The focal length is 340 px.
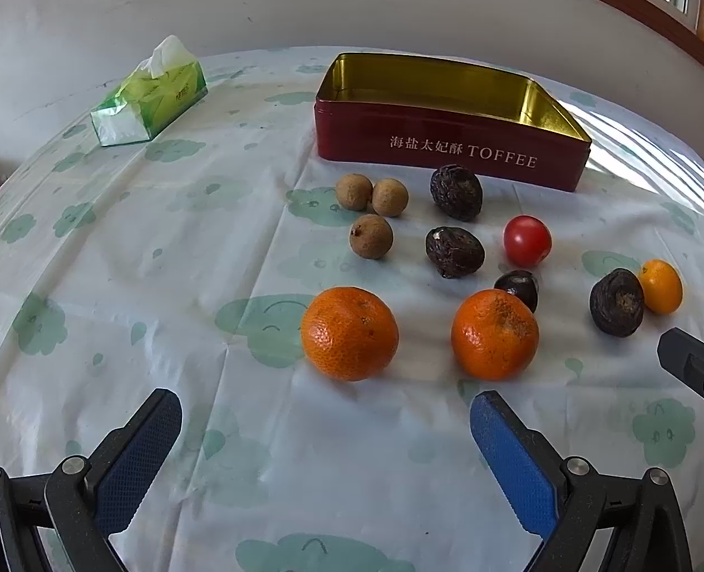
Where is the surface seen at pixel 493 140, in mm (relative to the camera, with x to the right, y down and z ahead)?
(109, -110, 229)

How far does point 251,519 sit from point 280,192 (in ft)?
0.675

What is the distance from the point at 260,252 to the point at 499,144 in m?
0.193

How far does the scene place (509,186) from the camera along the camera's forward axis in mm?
248

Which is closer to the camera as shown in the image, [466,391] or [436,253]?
[466,391]

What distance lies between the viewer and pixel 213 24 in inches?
22.84

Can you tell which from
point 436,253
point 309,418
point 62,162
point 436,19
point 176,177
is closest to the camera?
point 309,418

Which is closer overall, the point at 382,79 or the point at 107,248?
the point at 107,248

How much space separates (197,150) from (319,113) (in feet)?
0.435

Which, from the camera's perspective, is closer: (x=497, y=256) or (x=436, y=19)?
(x=497, y=256)

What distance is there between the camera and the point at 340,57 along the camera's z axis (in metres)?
0.325

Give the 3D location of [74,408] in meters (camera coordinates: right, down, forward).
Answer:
(-0.149, 0.066, 0.131)

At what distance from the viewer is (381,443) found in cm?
13.3

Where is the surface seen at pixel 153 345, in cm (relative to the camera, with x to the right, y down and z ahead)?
(-10.5, 3.2, 15.8)

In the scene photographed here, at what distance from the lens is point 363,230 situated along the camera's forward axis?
7.19 inches

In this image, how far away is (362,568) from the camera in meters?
0.099

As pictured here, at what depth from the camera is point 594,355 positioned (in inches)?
6.13

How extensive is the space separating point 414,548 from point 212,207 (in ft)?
0.784

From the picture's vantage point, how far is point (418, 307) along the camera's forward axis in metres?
0.176

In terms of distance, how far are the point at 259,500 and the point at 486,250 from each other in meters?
0.185

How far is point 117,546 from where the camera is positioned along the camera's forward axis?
91mm

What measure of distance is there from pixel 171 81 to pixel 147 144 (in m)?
0.094

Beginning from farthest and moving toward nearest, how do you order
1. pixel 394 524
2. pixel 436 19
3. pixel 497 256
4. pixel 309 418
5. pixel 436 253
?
pixel 436 19, pixel 497 256, pixel 436 253, pixel 309 418, pixel 394 524
